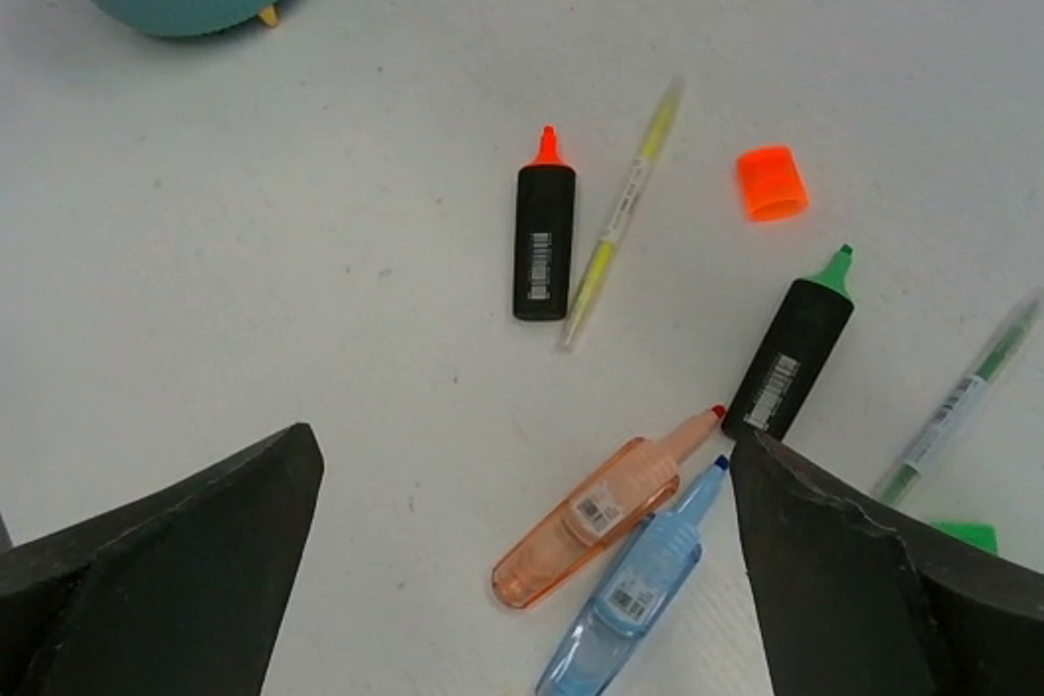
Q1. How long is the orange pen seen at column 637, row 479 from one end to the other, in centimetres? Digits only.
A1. 11.6

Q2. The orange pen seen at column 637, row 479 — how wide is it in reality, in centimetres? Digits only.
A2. 2.5

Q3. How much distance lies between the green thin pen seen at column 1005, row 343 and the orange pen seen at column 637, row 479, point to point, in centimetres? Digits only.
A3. 16.4

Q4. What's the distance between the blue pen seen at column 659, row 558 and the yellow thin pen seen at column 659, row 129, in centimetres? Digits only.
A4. 20.4

